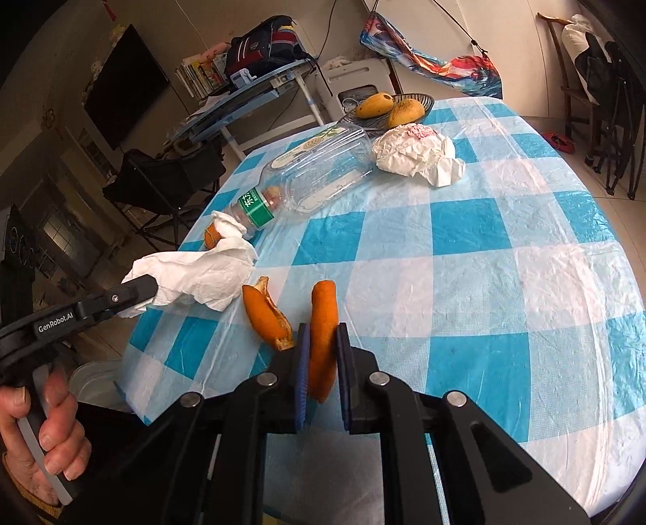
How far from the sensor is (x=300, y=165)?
0.663ft

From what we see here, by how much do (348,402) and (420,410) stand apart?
0.02 metres

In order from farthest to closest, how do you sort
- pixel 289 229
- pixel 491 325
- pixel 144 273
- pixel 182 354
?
pixel 289 229
pixel 182 354
pixel 144 273
pixel 491 325

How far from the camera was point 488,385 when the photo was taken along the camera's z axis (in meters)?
0.09

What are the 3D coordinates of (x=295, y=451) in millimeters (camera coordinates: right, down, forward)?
(-15, 97, 107)

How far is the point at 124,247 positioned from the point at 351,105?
3388mm

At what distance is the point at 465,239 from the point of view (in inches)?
5.76

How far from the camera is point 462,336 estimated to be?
11.1 centimetres

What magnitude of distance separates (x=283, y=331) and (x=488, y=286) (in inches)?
4.95

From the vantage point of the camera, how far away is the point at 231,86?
83.1 cm

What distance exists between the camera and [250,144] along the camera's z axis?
137.1 centimetres

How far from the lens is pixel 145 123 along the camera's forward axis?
1459 millimetres

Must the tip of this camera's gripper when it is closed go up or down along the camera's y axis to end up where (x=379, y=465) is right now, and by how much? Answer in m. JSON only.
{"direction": "down", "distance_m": 0.054}

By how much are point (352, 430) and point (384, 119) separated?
38.7 cm

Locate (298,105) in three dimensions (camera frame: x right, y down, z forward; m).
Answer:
(-0.147, -0.973, 1.225)

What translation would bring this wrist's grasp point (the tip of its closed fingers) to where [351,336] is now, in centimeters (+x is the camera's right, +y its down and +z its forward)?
(1.5, 0.2, 1.3)

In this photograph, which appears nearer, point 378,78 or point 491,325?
point 491,325

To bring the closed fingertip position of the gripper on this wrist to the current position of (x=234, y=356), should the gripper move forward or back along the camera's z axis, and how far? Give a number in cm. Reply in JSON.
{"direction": "forward", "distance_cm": 3.7}

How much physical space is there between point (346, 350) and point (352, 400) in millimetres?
27

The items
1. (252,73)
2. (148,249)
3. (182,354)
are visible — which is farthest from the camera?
(148,249)

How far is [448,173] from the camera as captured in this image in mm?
184

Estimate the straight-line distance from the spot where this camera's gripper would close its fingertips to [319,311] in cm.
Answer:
1.5

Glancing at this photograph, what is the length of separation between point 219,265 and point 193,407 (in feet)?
0.45

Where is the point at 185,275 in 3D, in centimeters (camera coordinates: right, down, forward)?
(-10.5, 0.4, 17.0)

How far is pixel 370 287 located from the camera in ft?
0.52

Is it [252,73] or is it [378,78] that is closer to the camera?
[252,73]

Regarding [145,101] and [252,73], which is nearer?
[252,73]
